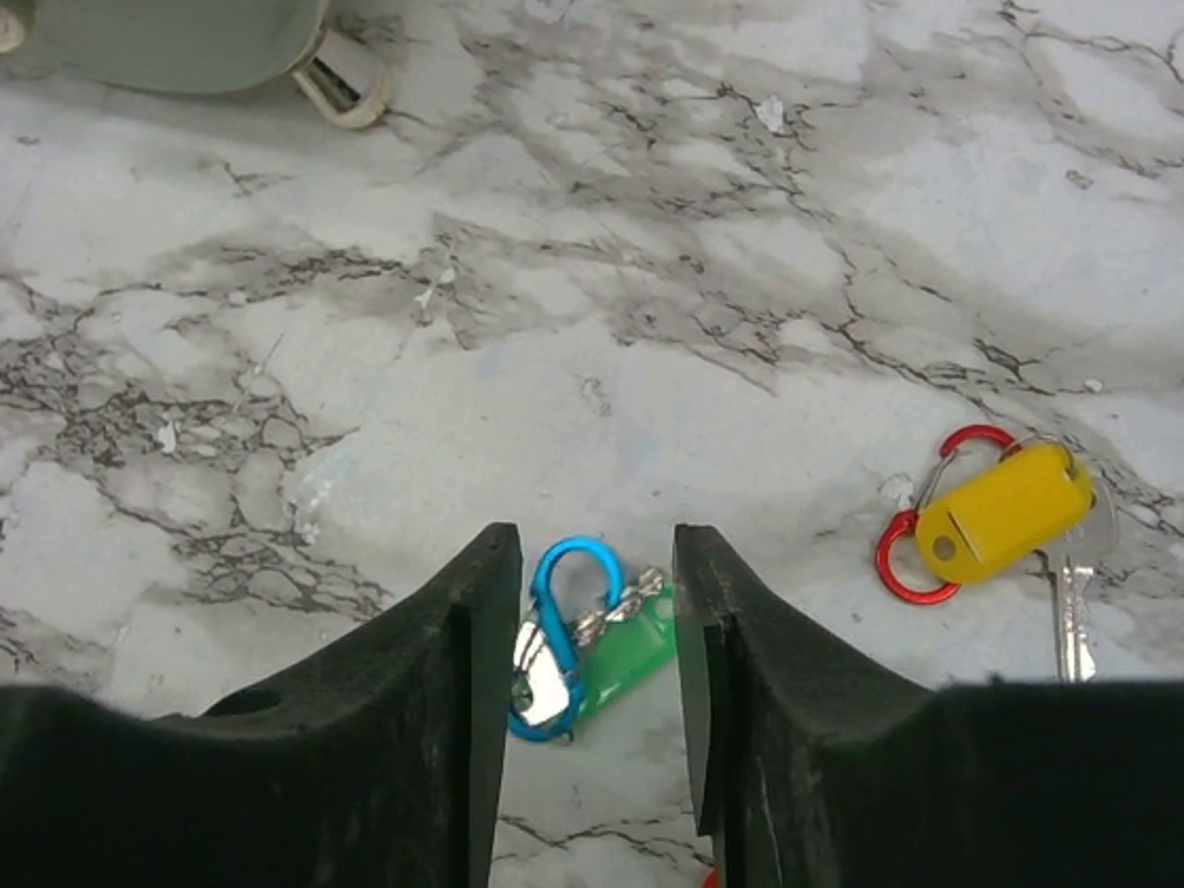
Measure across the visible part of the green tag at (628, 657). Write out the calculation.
Real size ~ 1.6 cm
Opposite edges: (607, 627), (644, 679)
Apparent size = sqrt((644 - 607)**2 + (679 - 627)**2) = 64 px
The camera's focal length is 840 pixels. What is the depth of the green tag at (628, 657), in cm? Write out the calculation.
Depth = focal length * real size / apparent size = 840 * 1.6 / 64 = 21.0 cm
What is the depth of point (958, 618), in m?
0.207
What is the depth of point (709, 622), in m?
0.098
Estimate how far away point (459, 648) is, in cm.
9.4
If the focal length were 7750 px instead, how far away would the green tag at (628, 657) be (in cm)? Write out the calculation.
Depth = focal length * real size / apparent size = 7750 * 1.6 / 64 = 193.8 cm
